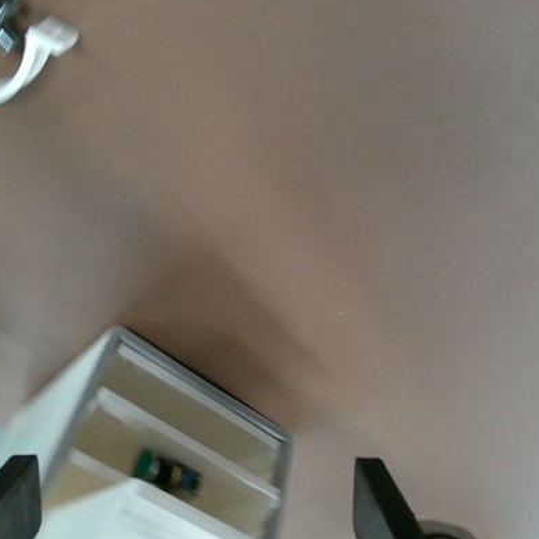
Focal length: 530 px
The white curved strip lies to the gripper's left.
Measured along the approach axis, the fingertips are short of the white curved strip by 22 cm.
